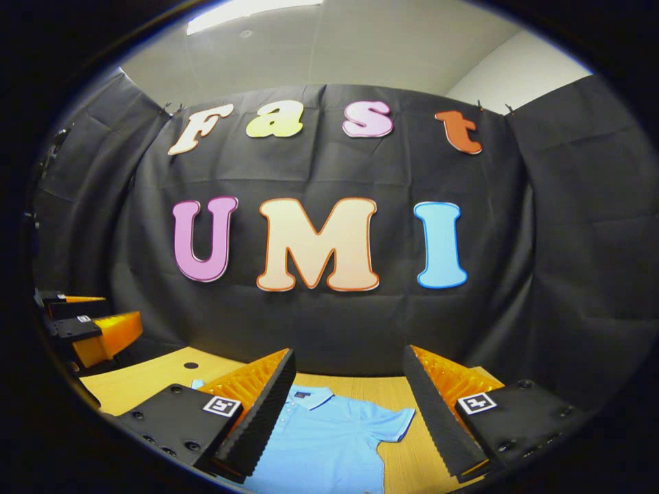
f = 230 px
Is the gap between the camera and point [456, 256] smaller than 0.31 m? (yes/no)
no

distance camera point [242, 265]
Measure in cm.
Roughly 63.1 cm.

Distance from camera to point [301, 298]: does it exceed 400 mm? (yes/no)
yes

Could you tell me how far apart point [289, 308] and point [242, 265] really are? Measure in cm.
Approximately 20.4 cm.

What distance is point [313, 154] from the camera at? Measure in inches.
The depth is 27.6 in.

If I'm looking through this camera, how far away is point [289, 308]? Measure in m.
0.605 m from the camera.

